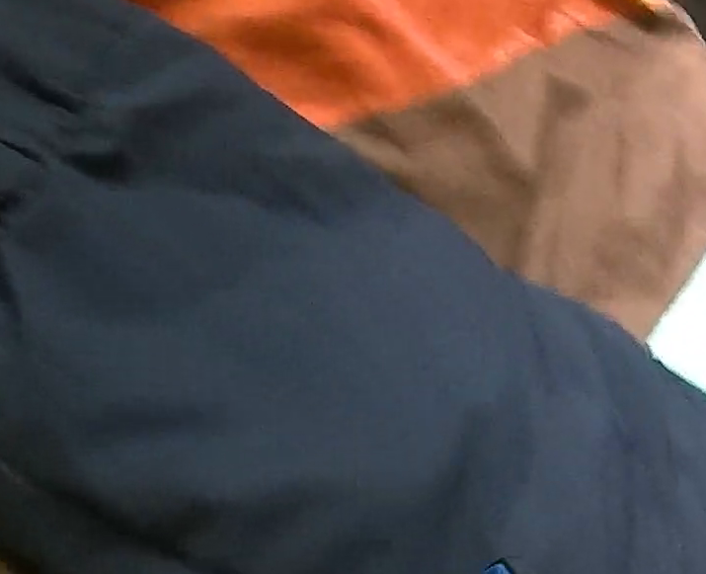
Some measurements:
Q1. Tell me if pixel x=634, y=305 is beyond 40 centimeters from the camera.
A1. Nope.

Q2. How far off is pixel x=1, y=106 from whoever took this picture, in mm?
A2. 88 millimeters.

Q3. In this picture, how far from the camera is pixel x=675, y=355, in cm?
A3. 24.6 centimeters.

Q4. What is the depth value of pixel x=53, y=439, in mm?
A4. 80 millimeters.

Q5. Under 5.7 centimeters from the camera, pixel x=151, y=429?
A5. Nope.

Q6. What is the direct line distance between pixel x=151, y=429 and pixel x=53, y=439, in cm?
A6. 1.5 centimeters.

